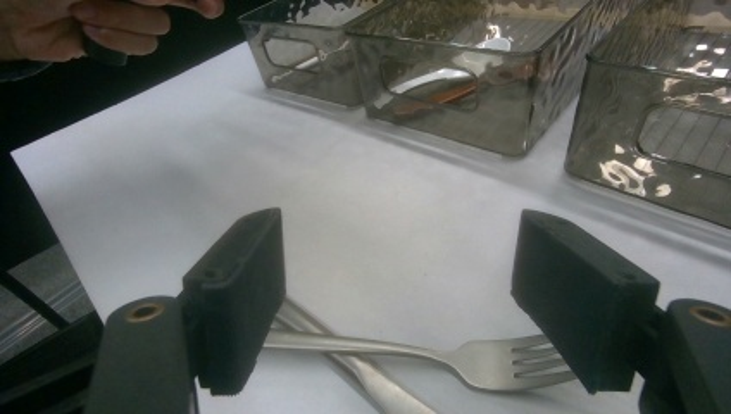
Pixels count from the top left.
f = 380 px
Input: Between the point at column 174, row 142 and the point at column 131, row 244, what's closest to the camera? Reply in plain English.
Output: Looks like the point at column 131, row 244.
Input: What is the depth value of the point at column 414, row 366? Reply in plain English.
Output: 17.3 cm, roughly.
Input: What depth does the camera see the point at column 369, row 112 at? Reply in plain English.
Output: Its depth is about 33.7 cm.
Input: Compute the depth of the point at column 307, row 257 in camera coordinates. Reply in plain English.
Output: Somewhere near 23.6 cm.
Input: At what distance from the camera does the point at column 624, row 209 appear? Reply in plain English.
Output: It's 21.6 cm away.
Input: Give me the depth of the point at column 190, row 142. Reply in plain English.
Output: The depth is 37.5 cm.
